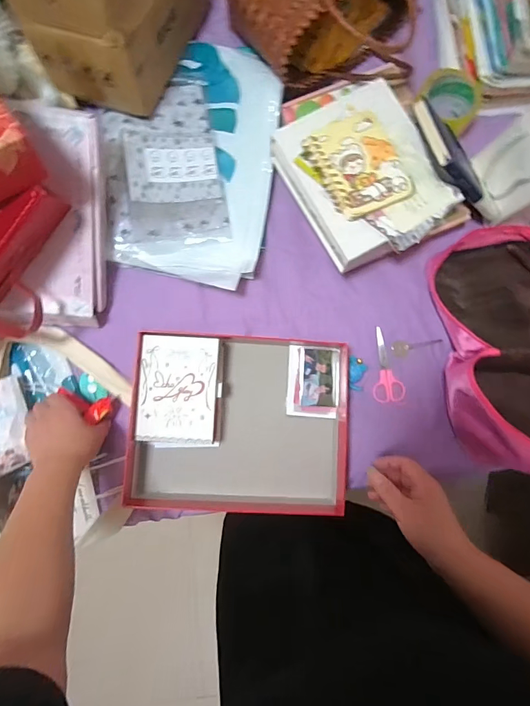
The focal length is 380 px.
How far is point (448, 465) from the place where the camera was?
0.58 meters

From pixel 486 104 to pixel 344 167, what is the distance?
360mm

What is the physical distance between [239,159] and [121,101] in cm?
18.9

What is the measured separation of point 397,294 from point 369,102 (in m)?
0.28

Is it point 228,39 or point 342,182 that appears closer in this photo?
point 342,182

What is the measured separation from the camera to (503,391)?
2.102 feet

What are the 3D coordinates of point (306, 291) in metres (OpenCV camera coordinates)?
(0.067, -0.100, 0.599)

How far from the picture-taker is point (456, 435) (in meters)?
0.57

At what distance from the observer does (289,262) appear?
1.966ft

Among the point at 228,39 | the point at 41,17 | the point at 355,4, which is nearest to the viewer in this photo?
the point at 41,17

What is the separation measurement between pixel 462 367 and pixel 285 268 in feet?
0.97

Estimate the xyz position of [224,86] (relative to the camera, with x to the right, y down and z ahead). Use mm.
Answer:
(-66, -436, 597)

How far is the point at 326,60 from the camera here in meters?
0.61

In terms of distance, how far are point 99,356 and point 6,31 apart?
1.534 feet

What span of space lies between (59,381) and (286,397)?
1.130 feet

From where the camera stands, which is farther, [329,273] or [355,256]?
[329,273]

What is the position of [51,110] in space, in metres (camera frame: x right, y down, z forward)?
(-0.272, -0.309, 0.467)

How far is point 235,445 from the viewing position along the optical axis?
590 mm

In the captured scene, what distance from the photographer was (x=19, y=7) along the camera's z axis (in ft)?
1.44

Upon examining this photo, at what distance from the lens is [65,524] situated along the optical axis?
0.40 meters

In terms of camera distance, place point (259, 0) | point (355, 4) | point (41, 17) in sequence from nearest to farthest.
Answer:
point (41, 17) → point (259, 0) → point (355, 4)

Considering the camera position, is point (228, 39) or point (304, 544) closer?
point (304, 544)

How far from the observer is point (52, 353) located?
57.3cm
